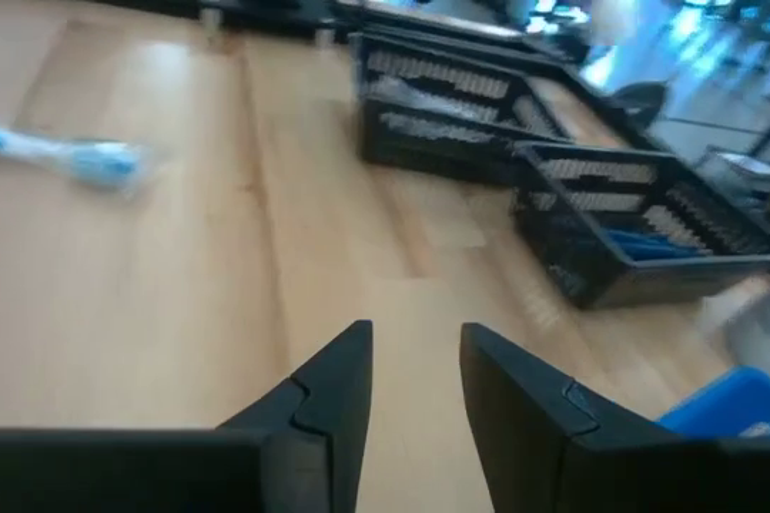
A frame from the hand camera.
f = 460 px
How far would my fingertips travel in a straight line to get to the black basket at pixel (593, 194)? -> 27.9 centimeters.
